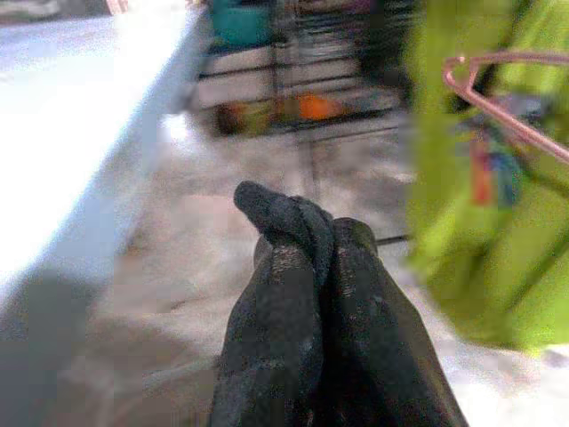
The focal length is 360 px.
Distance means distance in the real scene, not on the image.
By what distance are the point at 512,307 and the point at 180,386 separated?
66.0 centimetres

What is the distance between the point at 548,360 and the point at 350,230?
0.868m

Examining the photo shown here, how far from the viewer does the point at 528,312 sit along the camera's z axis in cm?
42.9

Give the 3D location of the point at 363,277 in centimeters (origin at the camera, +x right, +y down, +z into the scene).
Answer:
(1.4, 1.2, 6.8)

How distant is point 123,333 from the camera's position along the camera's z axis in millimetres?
862

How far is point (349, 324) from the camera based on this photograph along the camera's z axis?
61 millimetres

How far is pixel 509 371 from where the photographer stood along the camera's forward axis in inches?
28.21

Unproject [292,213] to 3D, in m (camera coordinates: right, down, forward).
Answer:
(0.001, 0.000, 0.081)

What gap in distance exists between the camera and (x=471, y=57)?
348 millimetres

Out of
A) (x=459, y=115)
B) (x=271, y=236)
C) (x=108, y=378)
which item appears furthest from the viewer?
(x=108, y=378)

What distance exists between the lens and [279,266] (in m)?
0.069

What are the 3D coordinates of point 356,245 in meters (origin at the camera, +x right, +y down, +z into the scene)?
(0.014, 0.007, 0.077)

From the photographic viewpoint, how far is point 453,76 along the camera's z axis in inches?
15.13

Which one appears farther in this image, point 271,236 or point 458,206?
point 458,206

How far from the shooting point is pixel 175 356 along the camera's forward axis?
0.820m

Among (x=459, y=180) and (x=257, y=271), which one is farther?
(x=459, y=180)

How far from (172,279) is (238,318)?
3.111 ft

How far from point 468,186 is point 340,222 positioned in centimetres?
40.3

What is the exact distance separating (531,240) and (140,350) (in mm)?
801

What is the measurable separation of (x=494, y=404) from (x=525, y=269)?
0.413 m

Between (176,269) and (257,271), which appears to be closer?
(257,271)

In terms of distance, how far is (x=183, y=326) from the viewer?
859 mm

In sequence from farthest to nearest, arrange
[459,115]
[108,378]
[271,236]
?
[108,378], [459,115], [271,236]
